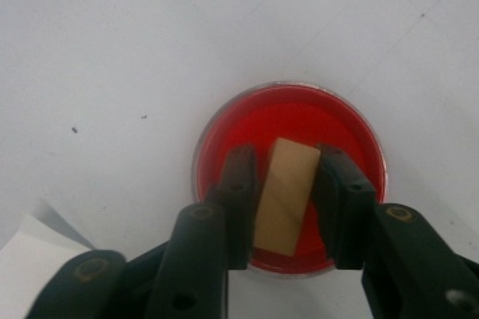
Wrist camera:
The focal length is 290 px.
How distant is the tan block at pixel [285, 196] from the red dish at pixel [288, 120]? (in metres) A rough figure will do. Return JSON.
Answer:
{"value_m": 0.04}
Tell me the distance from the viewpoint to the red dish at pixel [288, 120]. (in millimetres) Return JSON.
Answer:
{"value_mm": 121}
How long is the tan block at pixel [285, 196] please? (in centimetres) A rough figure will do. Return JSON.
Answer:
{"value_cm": 4}
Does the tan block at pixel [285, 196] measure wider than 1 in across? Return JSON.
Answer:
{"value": false}
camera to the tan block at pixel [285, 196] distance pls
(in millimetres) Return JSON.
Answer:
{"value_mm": 92}
